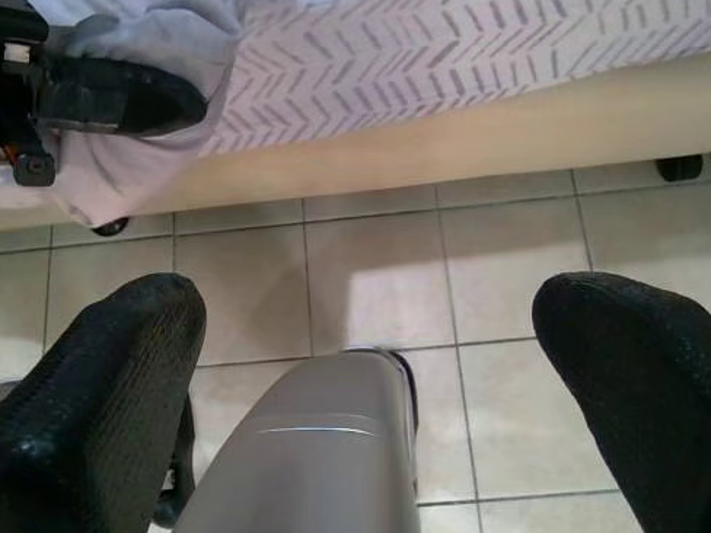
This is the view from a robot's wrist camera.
Of the point at (64,120) and the point at (627,296), the one nearer the lens is the point at (627,296).
In camera coordinates, the point at (156,409) has a depth of 3 inches.
The Euclidean distance from the point at (704,86) to the point at (64,120) measures 22 inches.
Seen from the camera, the point at (603,357) lies at a depth of 3 inches.
In the comparison between the point at (704,86) and the point at (130,152), the closer to the camera is the point at (130,152).
In camera coordinates, the point at (488,291) has a depth of 30 inches.
